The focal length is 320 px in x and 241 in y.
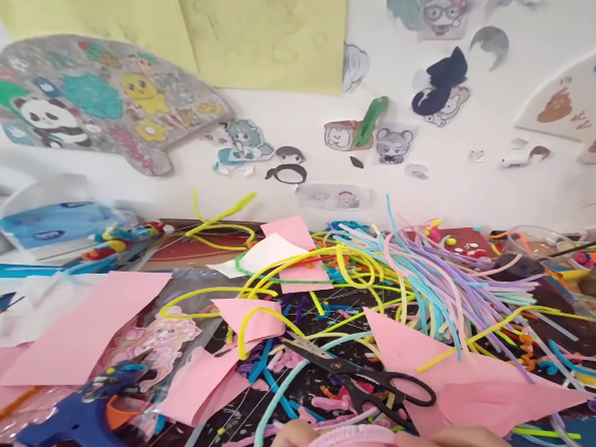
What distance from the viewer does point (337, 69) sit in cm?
50.4

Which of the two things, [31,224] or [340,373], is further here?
[31,224]

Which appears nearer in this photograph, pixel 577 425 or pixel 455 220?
pixel 577 425

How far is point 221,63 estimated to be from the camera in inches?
20.35

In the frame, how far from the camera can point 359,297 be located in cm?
44.6

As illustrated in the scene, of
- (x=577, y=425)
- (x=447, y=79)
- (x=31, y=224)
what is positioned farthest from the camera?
(x=31, y=224)

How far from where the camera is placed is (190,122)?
0.566 metres

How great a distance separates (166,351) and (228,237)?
11.36 inches

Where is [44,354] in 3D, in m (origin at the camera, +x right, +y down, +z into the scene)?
(-0.275, 0.196, 0.385)

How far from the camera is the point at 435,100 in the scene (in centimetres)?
51.2

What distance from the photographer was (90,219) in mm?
604

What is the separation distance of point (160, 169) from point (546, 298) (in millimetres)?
696

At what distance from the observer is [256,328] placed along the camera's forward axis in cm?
36.3

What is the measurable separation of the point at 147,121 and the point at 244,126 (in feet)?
0.449

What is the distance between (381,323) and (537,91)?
518 mm

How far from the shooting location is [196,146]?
1.988 ft

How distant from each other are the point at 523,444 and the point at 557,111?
24.49 inches

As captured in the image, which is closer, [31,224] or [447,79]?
[447,79]

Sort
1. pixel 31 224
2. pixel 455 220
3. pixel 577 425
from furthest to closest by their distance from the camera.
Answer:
pixel 455 220, pixel 31 224, pixel 577 425

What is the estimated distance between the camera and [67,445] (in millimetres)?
300

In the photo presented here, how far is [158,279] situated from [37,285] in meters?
0.147

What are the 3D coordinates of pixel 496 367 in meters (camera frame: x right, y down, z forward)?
(0.228, 0.219, 0.297)

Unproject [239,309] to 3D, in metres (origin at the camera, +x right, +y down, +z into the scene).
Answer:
(-0.071, 0.143, 0.395)
